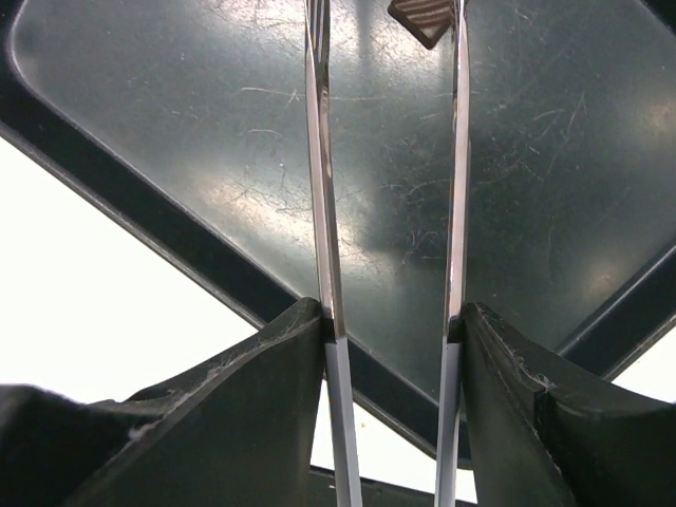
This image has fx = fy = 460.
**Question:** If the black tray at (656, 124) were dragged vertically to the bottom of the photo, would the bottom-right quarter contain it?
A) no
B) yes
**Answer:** B) yes

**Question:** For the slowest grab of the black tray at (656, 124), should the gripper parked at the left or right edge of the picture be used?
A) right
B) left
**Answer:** B) left

